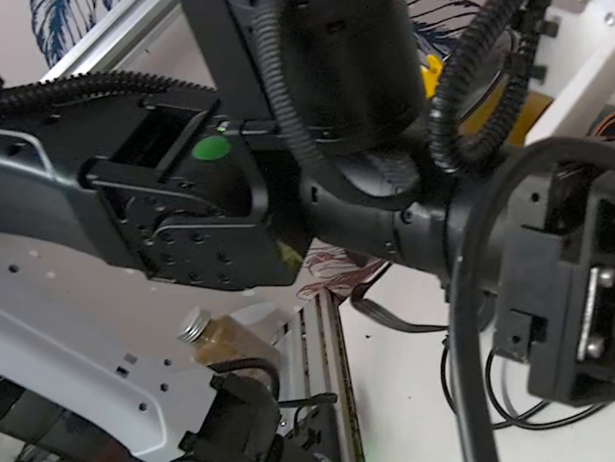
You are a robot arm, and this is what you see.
Along the camera's optical axis, how much farther is point 461,198 than point 585,290?
1: 61mm
2: 97mm
1: 61mm
Which is at less depth: point 410,444 or point 316,362?
1: point 410,444
2: point 316,362
1: point 410,444
Can you tell how far point 359,349 is from the camera?
1: 1368mm
2: 667mm
2: 667mm
distance camera point 294,18
1: 281mm
2: 410mm
3: 598mm
4: 193mm
4: 193mm
